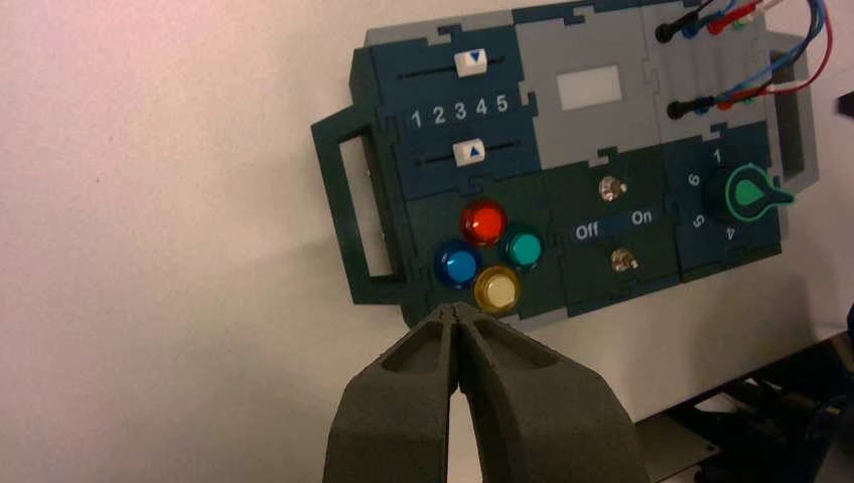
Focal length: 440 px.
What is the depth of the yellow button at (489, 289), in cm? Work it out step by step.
Real size ≈ 3.3 cm
Endpoints: (473, 289), (521, 289)
Size in the image = 521 − 473 = 48 px
Depth = focal length × real size ÷ size in the image = 440 × 3.3 ÷ 48 = 30.2 cm
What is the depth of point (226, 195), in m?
0.34
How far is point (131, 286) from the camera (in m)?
0.33
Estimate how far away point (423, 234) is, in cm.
28.9
